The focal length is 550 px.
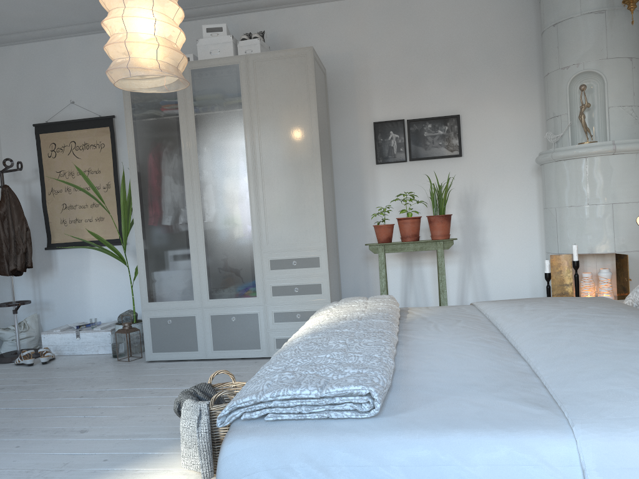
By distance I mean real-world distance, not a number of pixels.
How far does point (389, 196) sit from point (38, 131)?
10.4 ft

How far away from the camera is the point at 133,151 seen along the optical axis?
4.07m

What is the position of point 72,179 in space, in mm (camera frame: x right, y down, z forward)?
(-2208, -628, 4937)

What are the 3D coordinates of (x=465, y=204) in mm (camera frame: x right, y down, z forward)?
(1174, -359, 4438)

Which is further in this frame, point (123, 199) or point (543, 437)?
point (123, 199)

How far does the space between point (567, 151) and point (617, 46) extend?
2.35 ft

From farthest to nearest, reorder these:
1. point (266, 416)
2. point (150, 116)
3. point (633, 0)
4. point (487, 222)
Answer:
point (150, 116) > point (487, 222) > point (633, 0) > point (266, 416)

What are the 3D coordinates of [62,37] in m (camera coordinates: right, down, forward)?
(-2.27, -1.88, 4.89)

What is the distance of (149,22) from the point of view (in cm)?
219

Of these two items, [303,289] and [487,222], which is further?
[487,222]

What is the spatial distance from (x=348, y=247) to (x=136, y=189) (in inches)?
68.0

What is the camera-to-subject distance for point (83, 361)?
436 centimetres

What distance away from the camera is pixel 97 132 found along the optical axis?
4.87m

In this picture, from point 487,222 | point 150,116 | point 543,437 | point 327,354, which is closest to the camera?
point 543,437

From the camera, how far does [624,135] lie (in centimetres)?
356

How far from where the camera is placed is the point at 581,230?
11.9 ft

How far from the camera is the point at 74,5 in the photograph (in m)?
4.40

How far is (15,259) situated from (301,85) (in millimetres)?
2752

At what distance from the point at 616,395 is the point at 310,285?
286 centimetres

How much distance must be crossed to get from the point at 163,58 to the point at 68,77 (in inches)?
126

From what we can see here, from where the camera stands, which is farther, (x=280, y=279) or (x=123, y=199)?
(x=123, y=199)

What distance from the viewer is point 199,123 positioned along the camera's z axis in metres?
6.98

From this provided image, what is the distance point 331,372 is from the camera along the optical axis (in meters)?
1.33
